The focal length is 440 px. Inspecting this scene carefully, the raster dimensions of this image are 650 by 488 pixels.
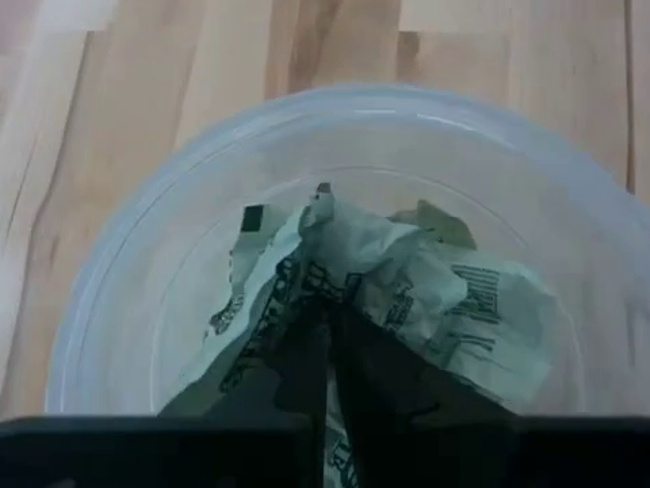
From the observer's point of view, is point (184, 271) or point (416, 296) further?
point (184, 271)

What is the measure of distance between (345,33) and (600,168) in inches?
4.37

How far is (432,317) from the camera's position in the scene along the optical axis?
95 millimetres

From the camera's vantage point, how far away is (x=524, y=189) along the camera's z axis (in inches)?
6.44

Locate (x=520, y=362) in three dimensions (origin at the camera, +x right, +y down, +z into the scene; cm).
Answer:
(4.2, 2.5, 9.7)

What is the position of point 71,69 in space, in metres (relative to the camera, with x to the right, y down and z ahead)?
(-0.118, -0.081, 0.194)

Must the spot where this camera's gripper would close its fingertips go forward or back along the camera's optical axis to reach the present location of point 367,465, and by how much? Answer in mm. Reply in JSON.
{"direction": "back", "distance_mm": 32}

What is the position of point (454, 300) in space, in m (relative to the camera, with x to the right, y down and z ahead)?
(0.027, 0.012, 0.094)

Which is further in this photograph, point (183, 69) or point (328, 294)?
point (183, 69)

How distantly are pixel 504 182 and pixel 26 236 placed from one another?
193mm

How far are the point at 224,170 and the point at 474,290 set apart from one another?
112 mm

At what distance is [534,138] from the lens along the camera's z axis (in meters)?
0.168

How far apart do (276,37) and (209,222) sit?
0.087 metres

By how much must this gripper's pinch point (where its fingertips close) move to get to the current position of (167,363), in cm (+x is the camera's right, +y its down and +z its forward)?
(-6.0, 2.5, 4.9)

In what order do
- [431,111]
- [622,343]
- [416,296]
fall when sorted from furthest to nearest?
[431,111], [622,343], [416,296]

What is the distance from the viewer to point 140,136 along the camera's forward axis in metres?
0.183

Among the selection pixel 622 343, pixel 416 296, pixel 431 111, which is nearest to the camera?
pixel 416 296

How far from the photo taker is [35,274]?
6.76 inches

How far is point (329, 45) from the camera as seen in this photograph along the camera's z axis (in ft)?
0.607

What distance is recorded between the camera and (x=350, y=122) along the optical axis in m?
0.175

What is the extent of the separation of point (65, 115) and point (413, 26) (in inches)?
6.16

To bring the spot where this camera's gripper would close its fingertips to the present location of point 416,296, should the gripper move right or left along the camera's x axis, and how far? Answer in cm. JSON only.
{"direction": "right", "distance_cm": 1.8}

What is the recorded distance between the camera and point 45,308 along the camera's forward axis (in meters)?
0.168

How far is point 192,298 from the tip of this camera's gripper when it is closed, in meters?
0.075

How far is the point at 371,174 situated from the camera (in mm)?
171

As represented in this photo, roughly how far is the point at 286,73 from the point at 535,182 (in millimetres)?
106

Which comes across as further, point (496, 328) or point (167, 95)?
point (167, 95)
